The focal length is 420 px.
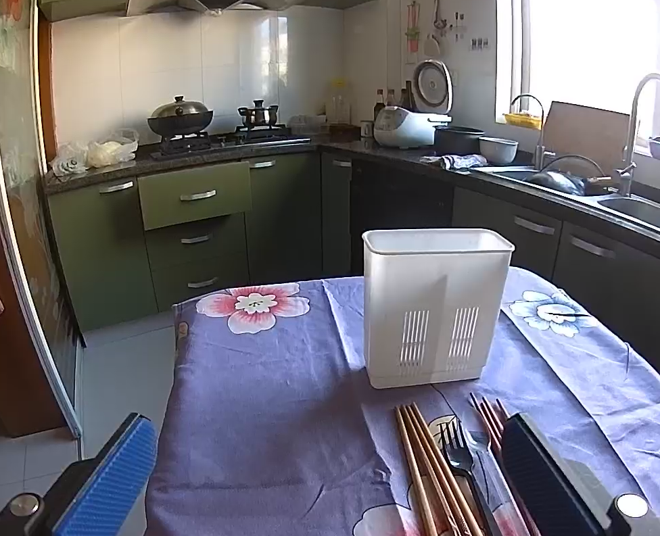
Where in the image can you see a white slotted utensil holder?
(435, 305)

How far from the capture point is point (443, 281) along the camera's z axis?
1.247 ft

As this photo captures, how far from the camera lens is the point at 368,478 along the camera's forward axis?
318 mm

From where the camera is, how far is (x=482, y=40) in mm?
1609

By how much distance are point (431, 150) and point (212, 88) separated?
128.5cm

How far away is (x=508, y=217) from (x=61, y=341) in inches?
64.10

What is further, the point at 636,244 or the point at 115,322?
the point at 115,322

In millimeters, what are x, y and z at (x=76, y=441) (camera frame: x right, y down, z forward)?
(-905, 598, 1184)

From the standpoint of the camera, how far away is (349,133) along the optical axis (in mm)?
2357

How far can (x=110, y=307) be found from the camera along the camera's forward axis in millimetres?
1736

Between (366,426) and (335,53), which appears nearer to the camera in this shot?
(366,426)

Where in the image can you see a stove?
(223,140)

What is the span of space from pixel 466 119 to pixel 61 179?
1.834 m

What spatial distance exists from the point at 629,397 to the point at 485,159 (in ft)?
3.931

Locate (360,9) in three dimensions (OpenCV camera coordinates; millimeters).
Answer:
(182, -1580, 2182)

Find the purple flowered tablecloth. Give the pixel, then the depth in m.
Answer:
(263, 468), 0.328 m

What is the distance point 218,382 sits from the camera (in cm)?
44.3

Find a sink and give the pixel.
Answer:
(650, 217)

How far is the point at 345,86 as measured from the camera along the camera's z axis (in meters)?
2.423

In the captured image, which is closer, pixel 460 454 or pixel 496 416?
pixel 460 454

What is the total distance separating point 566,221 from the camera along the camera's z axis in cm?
90.9

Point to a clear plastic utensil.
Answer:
(490, 468)
